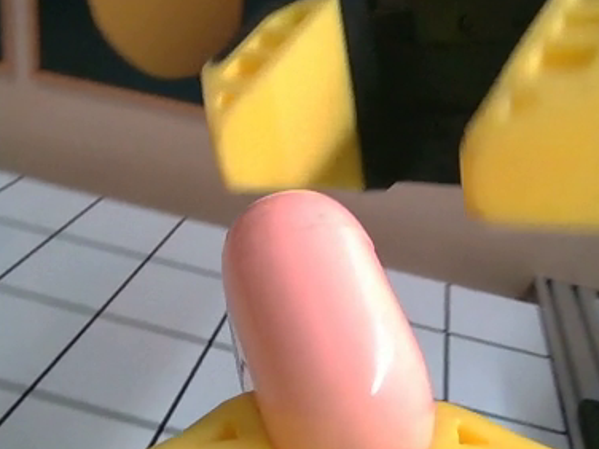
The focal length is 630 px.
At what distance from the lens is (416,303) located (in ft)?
2.077

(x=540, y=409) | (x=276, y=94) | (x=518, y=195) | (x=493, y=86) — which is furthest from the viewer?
(x=540, y=409)

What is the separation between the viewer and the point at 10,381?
46.5 centimetres

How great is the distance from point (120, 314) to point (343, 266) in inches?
19.82

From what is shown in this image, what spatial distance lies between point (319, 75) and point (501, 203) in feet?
0.248

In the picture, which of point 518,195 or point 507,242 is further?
point 507,242

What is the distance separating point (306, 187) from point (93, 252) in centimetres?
50.9

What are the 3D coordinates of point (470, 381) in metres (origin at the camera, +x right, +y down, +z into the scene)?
(0.148, 0.135, 0.538)

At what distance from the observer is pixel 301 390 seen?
0.070 m

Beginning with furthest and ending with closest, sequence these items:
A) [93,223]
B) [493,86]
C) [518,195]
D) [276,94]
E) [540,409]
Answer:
[93,223], [540,409], [493,86], [276,94], [518,195]

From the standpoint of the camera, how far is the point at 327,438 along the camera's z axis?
0.068 meters

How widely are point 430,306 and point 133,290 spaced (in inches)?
11.35

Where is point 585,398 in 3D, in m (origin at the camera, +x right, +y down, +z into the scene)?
(0.249, 0.152, 0.536)

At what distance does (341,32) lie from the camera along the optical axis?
0.172m

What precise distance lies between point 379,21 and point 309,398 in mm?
148

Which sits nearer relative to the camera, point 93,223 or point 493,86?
point 493,86

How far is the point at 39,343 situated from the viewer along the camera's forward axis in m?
0.504

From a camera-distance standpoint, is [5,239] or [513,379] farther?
[5,239]

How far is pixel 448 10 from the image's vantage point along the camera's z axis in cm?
17.3

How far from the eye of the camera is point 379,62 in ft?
0.626

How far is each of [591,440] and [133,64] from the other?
0.603m

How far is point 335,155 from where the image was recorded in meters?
0.175

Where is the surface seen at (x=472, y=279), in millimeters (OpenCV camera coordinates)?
(206, 65, 741)
